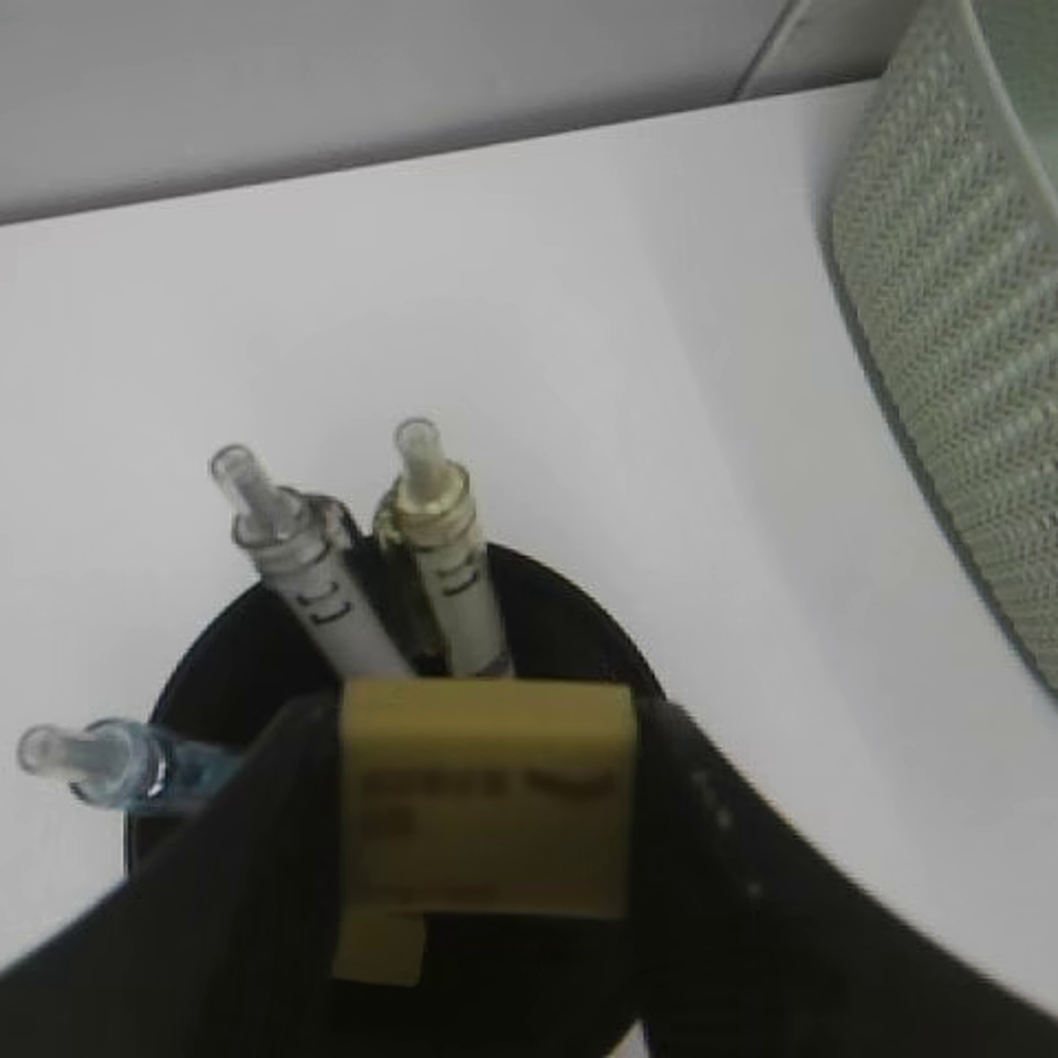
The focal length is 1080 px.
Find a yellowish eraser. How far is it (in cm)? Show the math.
Location: (486, 821)
Edges: (486, 682), (492, 913)
Size in pixels = √((492 - 486)² + (913 - 682)²) = 231 px
True size ≈ 2.3 cm
Depth = focal length × true size / size in pixels = 1080 × 2.3 / 231 = 10.8 cm
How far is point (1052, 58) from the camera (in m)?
0.318
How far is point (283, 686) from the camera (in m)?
0.172
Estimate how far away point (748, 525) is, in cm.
29.1
